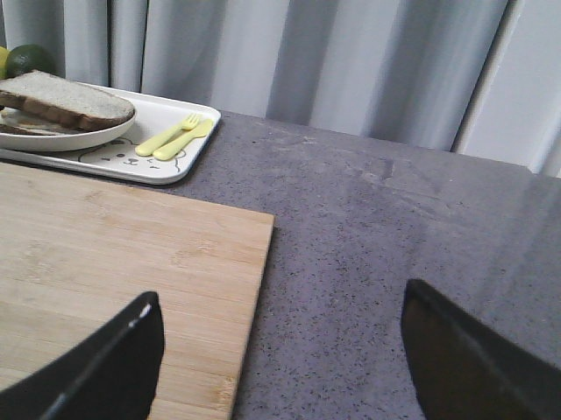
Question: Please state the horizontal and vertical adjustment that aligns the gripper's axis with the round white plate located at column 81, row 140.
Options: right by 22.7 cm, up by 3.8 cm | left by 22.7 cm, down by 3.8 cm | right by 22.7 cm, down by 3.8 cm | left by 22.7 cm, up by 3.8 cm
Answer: left by 22.7 cm, down by 3.8 cm

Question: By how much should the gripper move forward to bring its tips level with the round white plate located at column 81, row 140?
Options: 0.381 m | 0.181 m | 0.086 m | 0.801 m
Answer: 0.381 m

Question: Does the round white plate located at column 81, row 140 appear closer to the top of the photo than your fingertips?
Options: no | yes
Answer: yes

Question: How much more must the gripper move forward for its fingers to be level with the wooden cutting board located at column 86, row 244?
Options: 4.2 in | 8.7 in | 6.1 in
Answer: 8.7 in

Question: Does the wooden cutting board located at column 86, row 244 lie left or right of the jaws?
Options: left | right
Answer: left

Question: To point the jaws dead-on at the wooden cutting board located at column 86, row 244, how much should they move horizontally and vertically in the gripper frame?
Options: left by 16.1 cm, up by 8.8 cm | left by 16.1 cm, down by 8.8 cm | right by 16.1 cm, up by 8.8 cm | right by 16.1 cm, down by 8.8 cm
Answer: left by 16.1 cm, down by 8.8 cm

